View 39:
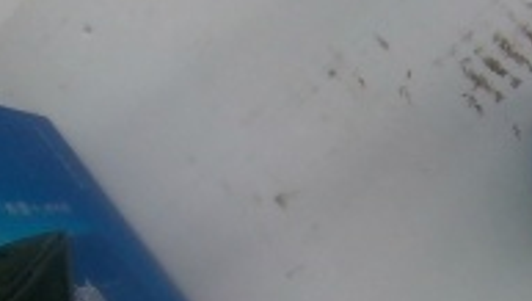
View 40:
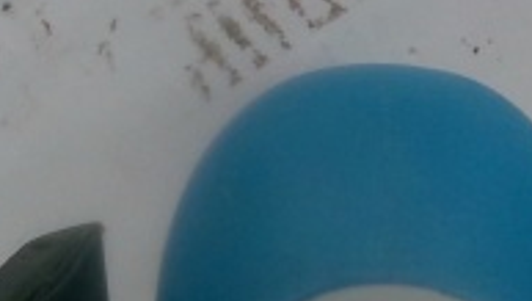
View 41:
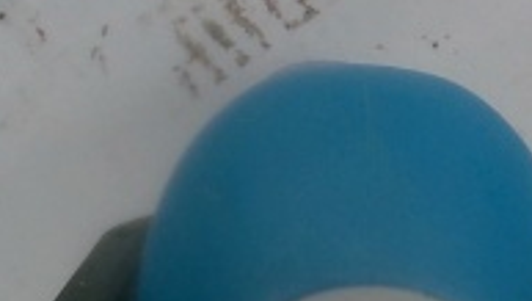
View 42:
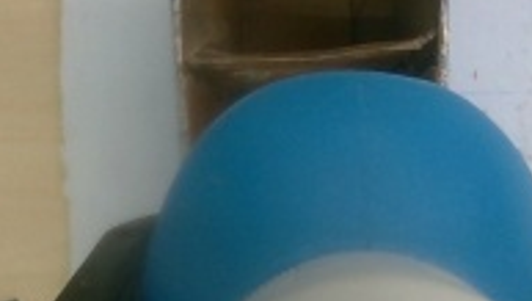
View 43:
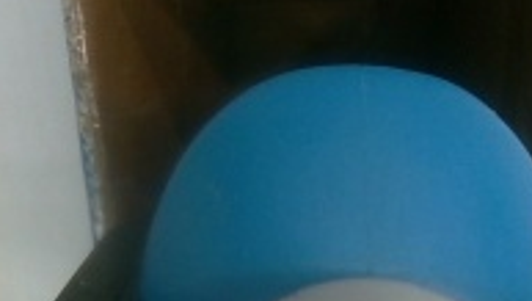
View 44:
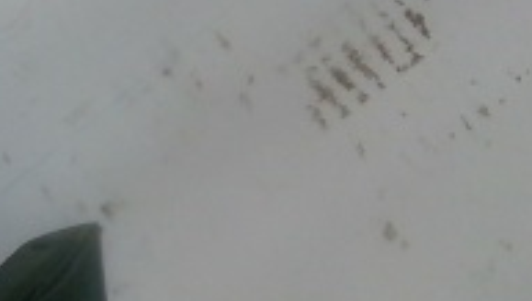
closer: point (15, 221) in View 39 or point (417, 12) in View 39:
point (15, 221) in View 39
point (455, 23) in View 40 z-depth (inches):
8.5
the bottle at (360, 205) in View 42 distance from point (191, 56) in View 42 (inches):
7.2
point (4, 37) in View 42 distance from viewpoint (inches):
17.2
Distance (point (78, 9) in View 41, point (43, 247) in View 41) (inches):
3.9
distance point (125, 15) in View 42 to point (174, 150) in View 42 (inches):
3.8
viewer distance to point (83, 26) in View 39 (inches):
14.6
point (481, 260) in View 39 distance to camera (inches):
12.5
